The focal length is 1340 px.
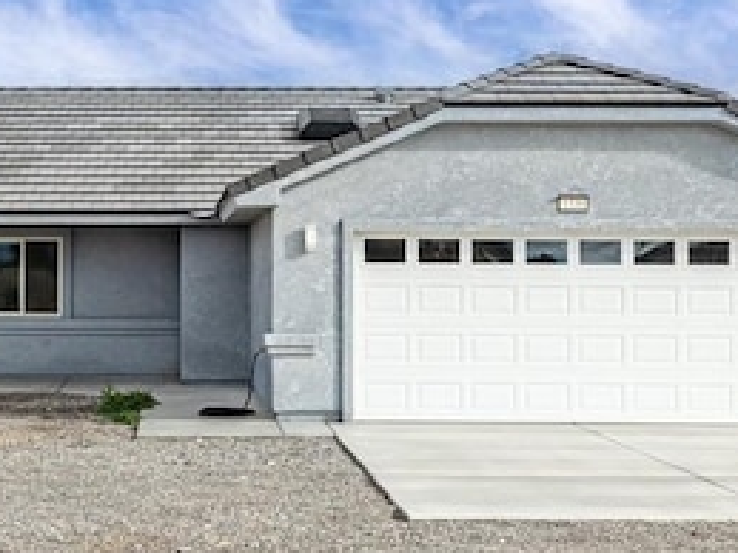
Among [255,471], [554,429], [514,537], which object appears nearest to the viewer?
[514,537]

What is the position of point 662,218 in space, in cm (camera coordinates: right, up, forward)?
(331, 67, 1588)

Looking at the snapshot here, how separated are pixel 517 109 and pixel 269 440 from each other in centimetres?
480

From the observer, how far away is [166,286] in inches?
823

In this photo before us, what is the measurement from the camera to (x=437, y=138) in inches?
617

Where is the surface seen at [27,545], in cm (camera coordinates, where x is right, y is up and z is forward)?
(-225, -178, 863)

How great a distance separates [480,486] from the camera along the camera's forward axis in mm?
11312

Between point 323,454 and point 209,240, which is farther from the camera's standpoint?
point 209,240

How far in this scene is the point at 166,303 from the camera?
68.4 feet

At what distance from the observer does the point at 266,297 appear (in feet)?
54.1

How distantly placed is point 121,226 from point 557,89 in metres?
7.58

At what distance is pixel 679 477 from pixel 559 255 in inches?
171

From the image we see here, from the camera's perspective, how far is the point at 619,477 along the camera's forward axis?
12.0 m

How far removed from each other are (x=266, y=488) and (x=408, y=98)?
1417 centimetres

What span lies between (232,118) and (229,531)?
14743 millimetres

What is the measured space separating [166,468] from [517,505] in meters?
3.38

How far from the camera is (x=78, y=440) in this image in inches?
546

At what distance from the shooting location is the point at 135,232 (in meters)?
20.9

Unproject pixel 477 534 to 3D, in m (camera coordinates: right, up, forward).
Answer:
(0.72, -1.76, 9.32)

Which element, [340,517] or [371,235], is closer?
[340,517]

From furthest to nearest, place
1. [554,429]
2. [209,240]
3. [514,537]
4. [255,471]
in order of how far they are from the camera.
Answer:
[209,240] > [554,429] > [255,471] > [514,537]

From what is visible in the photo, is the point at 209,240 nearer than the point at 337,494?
No

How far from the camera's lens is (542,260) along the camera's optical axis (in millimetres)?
15879
